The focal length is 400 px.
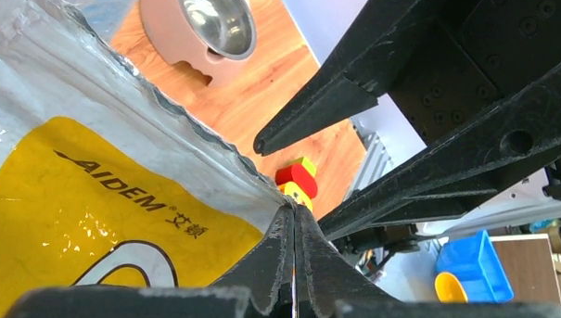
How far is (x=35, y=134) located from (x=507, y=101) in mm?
159

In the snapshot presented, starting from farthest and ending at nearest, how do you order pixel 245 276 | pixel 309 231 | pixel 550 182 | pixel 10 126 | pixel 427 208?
1. pixel 550 182
2. pixel 427 208
3. pixel 10 126
4. pixel 309 231
5. pixel 245 276

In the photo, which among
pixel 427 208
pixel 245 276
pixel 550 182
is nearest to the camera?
pixel 245 276

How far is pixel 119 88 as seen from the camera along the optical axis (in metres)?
0.138

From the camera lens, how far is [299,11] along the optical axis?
2.800 feet

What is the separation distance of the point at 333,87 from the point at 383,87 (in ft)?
0.142

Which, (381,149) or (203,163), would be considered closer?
(203,163)

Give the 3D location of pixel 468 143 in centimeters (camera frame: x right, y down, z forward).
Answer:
(6.2, -0.5, 12.9)

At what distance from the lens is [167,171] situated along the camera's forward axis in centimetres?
15.1

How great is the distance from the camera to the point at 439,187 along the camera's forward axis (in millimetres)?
150

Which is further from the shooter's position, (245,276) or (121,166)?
(121,166)

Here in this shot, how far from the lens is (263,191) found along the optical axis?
15.0 centimetres

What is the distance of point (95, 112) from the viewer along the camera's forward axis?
0.142 metres

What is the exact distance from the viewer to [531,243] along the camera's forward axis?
132.78 inches

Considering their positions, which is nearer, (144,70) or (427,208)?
(427,208)

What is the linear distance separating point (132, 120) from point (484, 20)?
13.1 centimetres

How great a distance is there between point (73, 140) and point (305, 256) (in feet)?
0.322

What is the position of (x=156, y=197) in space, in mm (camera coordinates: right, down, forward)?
(-48, 15, 157)

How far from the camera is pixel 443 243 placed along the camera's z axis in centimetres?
101.7

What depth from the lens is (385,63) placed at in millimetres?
167

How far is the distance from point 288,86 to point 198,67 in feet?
0.733

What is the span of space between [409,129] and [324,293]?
2.862 ft

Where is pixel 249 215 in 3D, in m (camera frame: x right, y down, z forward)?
(-0.012, 0.022, 0.157)
